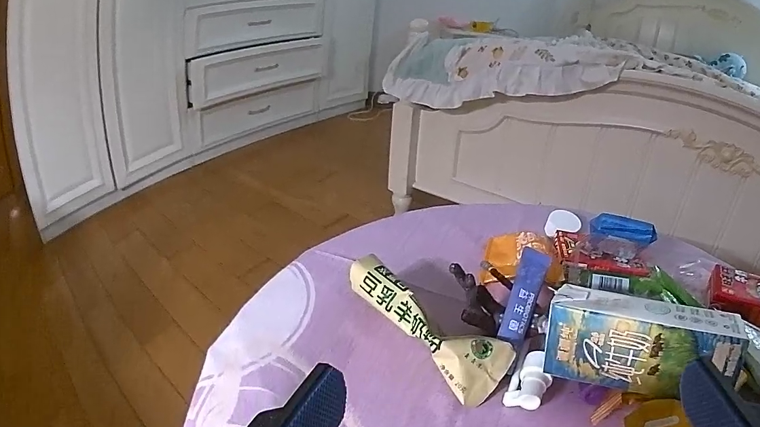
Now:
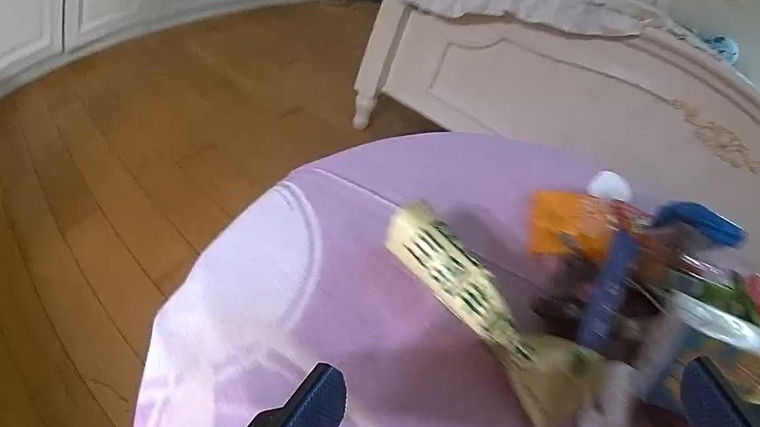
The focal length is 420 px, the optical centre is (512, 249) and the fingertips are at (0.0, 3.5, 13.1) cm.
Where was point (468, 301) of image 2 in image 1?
[401, 315]
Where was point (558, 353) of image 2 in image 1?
[466, 342]
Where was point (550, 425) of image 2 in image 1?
[470, 399]
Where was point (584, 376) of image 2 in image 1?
[487, 357]
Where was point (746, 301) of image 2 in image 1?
[664, 284]
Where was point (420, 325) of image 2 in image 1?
[383, 340]
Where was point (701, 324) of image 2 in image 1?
[572, 303]
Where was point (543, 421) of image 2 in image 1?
[464, 396]
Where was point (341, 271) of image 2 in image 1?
[328, 310]
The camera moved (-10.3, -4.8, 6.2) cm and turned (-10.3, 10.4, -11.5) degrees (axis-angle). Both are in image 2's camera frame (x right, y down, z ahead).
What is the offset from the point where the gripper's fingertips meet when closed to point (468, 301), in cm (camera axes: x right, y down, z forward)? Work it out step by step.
In image 1: (401, 315)
Lens distortion: small
Without the rotation = (401, 315) rotated by (10.3, -10.4, 11.5) degrees = (312, 208)
Disparity in x = 312 − 468 = -156 px
Pixels from centre = 312 − 512 = -200 px
Depth = (focal length × move right − pixels from centre × move ahead) ÷ disparity = (420 × (-10.3) − (-200) × 6.2) ÷ (-156) = (-4326 − (-1240)) ÷ (-156) = -3086 ÷ (-156) = 19.8 cm
Right of the camera = (x − centre x) × depth ÷ focal length = (468 − 512) × 19.8 ÷ 420 = -2.1 cm
Down from the camera = (y − centre y) × depth ÷ focal length = (301 − 249) × 19.8 ÷ 420 = 2.5 cm
From the fingertips = (right, down, depth) − fingertips = (-2.1, 2.5, 19.8) − (0.0, 3.5, 13.1) = (-2.1, -1.0, 6.7) cm
Between the fingers? no
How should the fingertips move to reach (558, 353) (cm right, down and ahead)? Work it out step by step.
In image 1: (466, 342)
Lens distortion: small
Without the rotation = (466, 342) rotated by (10.3, -10.4, 11.5) degrees = (378, 249)
Disparity in x = 378 − 558 = -180 px
Pixels from centre = 378 − 512 = -134 px
Depth = (focal length × move right − pixels from centre × move ahead) ÷ disparity = (420 × (-10.3) − (-134) × 6.2) ÷ (-180) = (-4326 − (-830.8)) ÷ (-180) = -3495.2 ÷ (-180) = 19.4 cm
Right of the camera = (x − centre x) × depth ÷ focal length = (558 − 512) × 19.4 ÷ 420 = 2.1 cm
Down from the camera = (y − centre y) × depth ÷ focal length = (353 − 249) × 19.4 ÷ 420 = 4.8 cm
From the fingertips = (right, down, depth) − fingertips = (2.1, 4.8, 19.4) − (0.0, 3.5, 13.1) = (2.1, 1.3, 6.3) cm
Between the fingers? no
